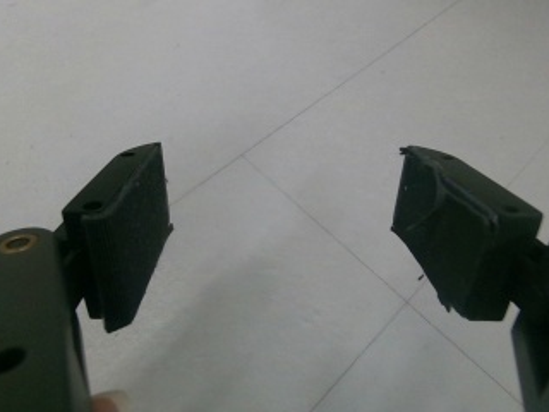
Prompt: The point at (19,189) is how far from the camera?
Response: 16 centimetres

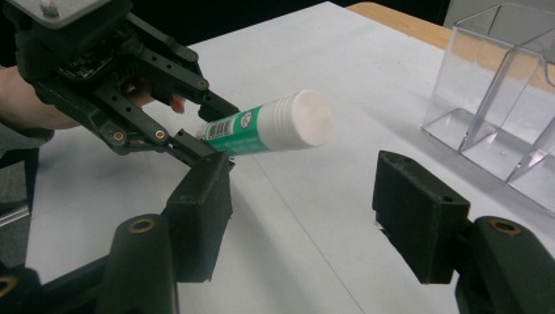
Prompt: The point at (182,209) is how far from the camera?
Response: 7 centimetres

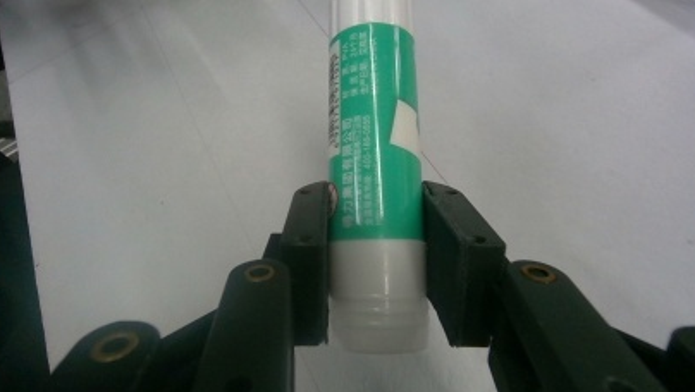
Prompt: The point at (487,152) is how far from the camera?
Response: 17 centimetres

